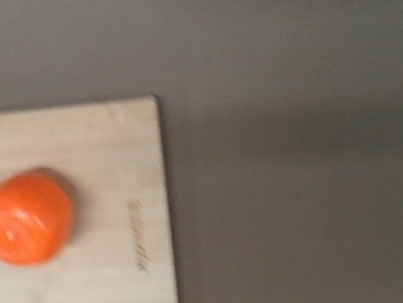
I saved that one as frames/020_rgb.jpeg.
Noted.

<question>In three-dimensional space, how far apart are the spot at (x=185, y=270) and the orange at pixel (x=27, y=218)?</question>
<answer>17 cm</answer>
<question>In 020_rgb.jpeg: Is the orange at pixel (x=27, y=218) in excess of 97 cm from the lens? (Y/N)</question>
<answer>N</answer>
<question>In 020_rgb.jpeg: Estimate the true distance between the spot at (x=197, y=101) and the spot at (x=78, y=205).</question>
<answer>13 cm</answer>
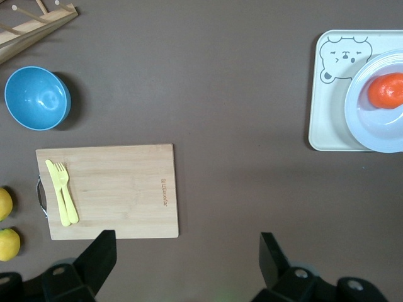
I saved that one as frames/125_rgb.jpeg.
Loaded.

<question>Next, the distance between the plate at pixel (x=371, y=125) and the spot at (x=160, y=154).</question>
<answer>50 cm</answer>
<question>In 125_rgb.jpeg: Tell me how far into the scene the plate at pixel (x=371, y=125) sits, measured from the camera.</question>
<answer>56 cm</answer>
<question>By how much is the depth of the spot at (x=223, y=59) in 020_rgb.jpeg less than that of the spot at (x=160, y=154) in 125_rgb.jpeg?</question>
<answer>13 cm</answer>
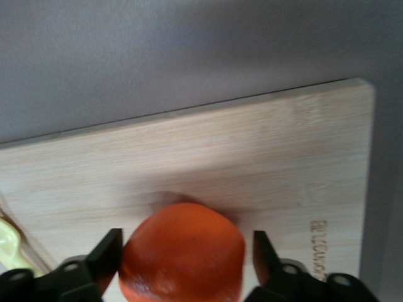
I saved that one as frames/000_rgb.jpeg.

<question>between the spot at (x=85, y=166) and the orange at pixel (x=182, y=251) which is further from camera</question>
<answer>the spot at (x=85, y=166)</answer>
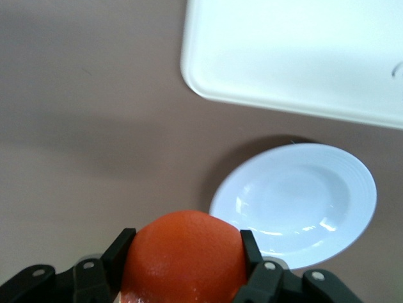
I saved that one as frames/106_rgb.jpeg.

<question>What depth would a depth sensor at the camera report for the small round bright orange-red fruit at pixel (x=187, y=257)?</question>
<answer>11 cm</answer>
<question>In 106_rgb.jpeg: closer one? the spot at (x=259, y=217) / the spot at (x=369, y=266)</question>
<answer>the spot at (x=259, y=217)</answer>
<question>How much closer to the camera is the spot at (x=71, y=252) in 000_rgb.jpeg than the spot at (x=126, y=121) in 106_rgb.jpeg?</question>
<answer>10 cm</answer>
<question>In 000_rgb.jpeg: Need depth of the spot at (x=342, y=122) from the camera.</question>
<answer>13 cm</answer>
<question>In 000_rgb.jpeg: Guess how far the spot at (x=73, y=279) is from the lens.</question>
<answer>10 cm</answer>
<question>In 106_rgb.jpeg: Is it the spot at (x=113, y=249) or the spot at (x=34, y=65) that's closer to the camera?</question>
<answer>the spot at (x=113, y=249)</answer>
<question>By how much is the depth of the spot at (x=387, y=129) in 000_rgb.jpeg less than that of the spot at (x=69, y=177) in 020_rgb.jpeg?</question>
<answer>31 cm</answer>
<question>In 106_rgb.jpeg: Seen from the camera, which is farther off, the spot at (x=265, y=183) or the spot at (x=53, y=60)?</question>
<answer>the spot at (x=265, y=183)</answer>
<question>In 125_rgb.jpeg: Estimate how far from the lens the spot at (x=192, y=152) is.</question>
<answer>59 cm</answer>
